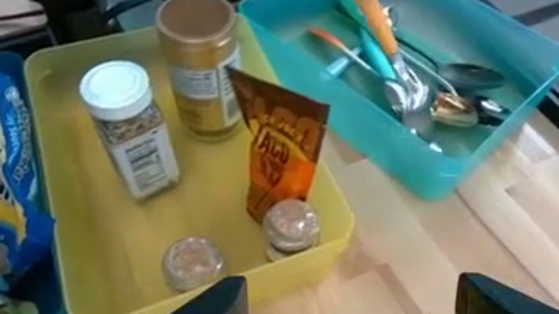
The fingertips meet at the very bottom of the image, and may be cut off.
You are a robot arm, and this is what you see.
### Project the fingertip-to-brown packet @ (281, 143) vector onto the approach axis: how long is it?
(a) 24.3 cm
(b) 46.5 cm
(c) 89.0 cm
a

### Determine the left-right offset of the yellow tray @ (110, 259) from the fingertips.
(a) 16.8 cm left
(b) 16.8 cm right
a

